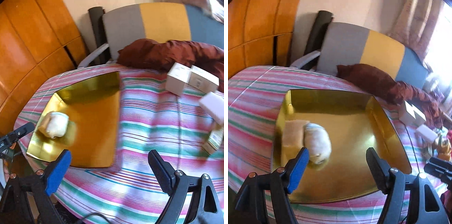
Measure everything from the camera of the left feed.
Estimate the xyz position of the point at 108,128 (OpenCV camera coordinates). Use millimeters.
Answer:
(-8, 40, 251)

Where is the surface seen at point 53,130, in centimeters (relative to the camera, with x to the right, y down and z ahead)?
(-16.2, 4.9, 25.5)

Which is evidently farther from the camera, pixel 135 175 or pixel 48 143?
pixel 48 143

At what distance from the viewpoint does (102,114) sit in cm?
28.9

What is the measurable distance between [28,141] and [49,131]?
210 millimetres

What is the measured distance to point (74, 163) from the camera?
8.62 inches

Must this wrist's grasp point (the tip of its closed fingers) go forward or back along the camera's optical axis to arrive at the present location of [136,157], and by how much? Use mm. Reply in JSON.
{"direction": "forward", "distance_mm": 62}

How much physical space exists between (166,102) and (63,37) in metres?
1.286

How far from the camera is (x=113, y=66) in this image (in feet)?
1.476

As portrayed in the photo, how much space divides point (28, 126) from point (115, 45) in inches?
39.22

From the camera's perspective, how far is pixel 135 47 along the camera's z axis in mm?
340

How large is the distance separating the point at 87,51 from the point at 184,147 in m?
1.540

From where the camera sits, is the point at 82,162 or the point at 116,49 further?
the point at 116,49

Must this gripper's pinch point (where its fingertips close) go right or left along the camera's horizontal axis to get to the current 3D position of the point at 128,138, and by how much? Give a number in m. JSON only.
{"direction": "right", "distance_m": 0.037}

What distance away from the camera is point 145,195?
13.4 cm

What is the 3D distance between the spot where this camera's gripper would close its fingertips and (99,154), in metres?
0.104

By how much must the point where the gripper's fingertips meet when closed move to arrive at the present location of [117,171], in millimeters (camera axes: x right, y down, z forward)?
(13, 66, 53)

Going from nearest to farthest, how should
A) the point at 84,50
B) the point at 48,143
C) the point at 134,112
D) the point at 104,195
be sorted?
the point at 104,195 < the point at 134,112 < the point at 48,143 < the point at 84,50

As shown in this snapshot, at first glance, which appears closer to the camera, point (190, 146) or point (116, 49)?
point (190, 146)

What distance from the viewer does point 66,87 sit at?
37.0 centimetres

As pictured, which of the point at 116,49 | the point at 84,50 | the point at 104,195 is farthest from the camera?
the point at 84,50

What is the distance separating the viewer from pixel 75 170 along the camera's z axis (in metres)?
0.203

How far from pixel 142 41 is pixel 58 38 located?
1.051m

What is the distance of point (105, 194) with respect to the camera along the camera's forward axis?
0.154 m

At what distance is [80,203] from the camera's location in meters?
0.149

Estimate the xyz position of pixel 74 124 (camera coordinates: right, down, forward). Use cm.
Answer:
(-11.1, 3.7, 29.9)

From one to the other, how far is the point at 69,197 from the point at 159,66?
454 millimetres
